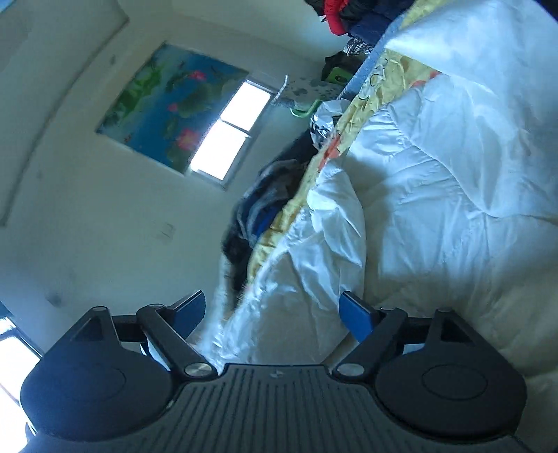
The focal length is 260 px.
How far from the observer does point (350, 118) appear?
461mm

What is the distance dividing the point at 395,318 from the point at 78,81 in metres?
2.874

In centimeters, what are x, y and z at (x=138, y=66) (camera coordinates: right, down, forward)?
(-143.9, -175.6, 202.7)

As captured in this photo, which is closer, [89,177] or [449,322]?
[449,322]

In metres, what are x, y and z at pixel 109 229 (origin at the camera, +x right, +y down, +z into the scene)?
(-1.501, -0.031, 2.001)

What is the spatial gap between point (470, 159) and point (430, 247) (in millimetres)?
48

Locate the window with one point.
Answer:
(230, 132)

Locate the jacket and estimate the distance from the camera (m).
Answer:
(436, 195), 0.116 m

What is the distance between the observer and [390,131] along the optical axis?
180 mm

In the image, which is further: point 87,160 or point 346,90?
point 87,160

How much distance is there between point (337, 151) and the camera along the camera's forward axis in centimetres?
43.2

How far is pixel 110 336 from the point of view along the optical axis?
2.45 inches

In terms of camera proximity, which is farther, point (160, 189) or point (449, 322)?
point (160, 189)

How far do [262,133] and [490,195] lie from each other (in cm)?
231.5

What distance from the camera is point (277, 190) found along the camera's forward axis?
2.350ft

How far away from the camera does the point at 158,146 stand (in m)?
2.078

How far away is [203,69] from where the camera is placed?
2141 mm

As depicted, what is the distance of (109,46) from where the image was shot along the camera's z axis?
1687 millimetres

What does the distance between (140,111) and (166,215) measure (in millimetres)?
1078
